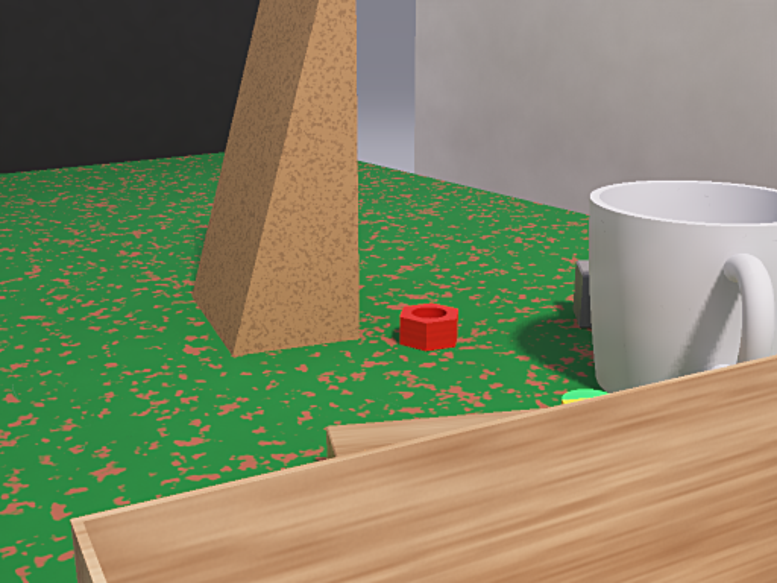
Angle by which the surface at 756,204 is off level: 89 deg
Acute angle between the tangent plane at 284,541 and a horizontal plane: 90 deg
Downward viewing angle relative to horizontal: 17 deg
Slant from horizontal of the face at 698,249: 88 deg
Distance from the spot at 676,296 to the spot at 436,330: 118 mm
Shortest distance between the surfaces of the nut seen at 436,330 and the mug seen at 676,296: 62 mm
